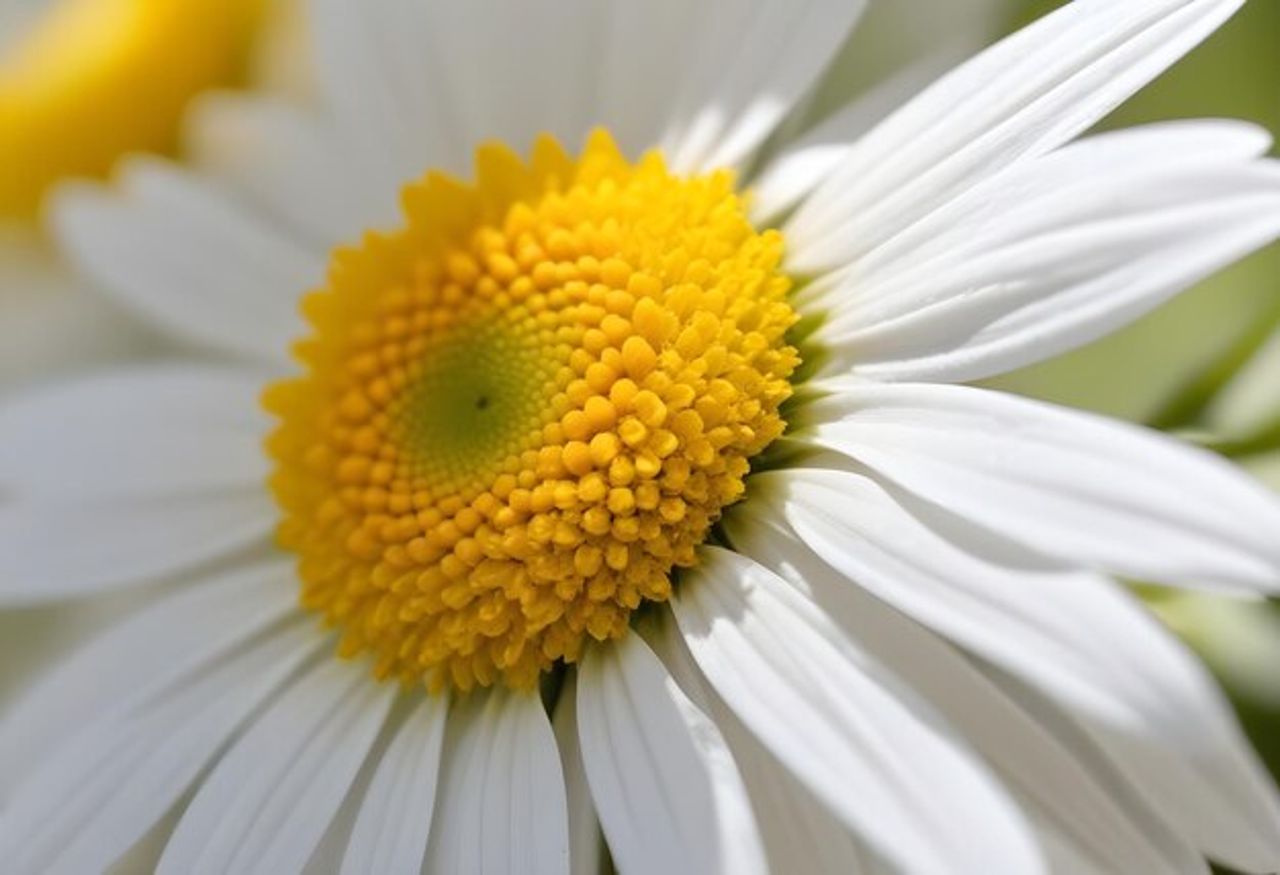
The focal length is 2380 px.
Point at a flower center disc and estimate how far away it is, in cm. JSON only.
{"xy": [528, 407], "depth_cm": 5.6}
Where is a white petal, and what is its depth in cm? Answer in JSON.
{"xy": [191, 260], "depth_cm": 6.9}
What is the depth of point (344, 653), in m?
0.06
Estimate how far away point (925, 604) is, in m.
0.05
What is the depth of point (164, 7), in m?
0.08
